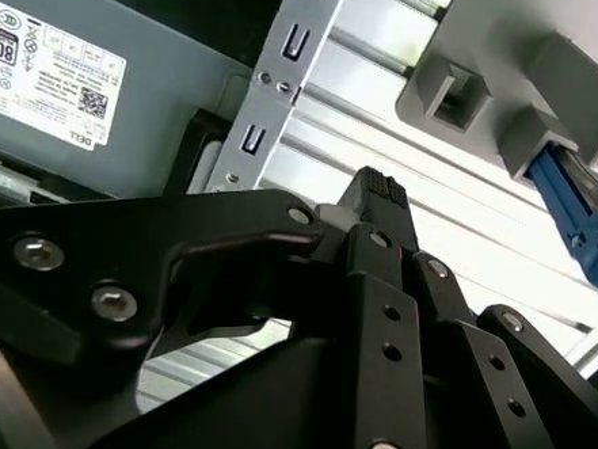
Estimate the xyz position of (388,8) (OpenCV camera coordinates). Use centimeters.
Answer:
(5.5, -13.1, 32.6)

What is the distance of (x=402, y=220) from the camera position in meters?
0.140

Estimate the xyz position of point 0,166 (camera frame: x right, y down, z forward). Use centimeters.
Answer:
(-11.8, -2.3, 22.1)

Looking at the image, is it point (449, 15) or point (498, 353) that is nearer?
point (498, 353)

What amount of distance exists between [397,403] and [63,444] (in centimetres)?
4.3

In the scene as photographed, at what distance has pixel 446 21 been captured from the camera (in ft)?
1.052

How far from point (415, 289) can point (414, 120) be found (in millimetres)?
259

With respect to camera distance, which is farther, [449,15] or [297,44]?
[449,15]

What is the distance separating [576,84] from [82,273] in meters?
0.262

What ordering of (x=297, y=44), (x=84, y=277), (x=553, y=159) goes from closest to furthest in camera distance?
(x=84, y=277) < (x=297, y=44) < (x=553, y=159)

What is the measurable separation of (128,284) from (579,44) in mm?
330

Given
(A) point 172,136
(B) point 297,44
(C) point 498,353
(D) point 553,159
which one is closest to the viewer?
(C) point 498,353

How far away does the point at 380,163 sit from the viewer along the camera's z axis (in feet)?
1.251

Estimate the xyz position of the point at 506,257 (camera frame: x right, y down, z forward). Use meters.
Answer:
(0.164, 0.026, 0.411)

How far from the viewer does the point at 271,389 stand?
0.077 metres

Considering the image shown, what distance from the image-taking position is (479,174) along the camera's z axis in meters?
0.376

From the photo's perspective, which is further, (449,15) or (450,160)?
(450,160)

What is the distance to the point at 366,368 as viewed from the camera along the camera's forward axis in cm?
7.7

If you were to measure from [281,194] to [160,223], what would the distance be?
33 millimetres

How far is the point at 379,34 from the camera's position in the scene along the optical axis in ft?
1.098

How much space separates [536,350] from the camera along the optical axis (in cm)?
10.8

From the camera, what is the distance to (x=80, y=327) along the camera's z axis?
68mm

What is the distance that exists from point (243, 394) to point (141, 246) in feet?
0.094
